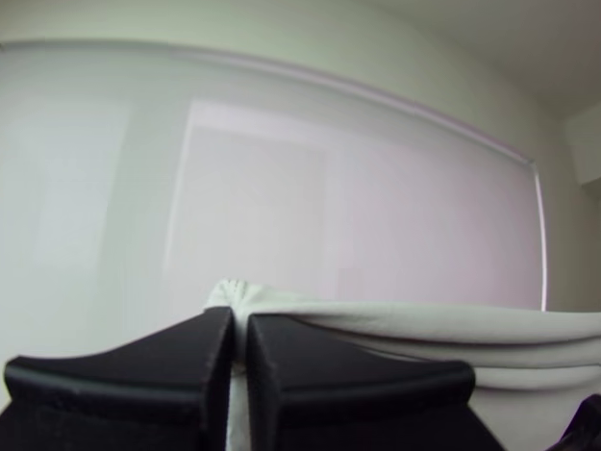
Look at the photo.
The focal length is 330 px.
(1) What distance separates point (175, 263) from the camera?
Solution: 57.7 cm
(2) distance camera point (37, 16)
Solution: 55.8 cm
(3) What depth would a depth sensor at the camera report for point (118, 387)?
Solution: 3.5 cm
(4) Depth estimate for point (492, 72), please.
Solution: 99.2 cm
